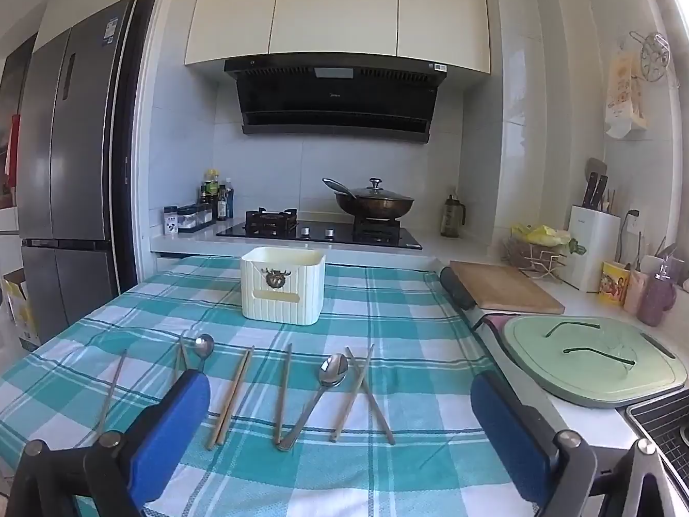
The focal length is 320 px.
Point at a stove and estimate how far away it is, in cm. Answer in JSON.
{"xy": [262, 223], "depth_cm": 122.2}
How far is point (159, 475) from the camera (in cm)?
6.7
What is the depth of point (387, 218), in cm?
119.6
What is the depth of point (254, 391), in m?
0.412
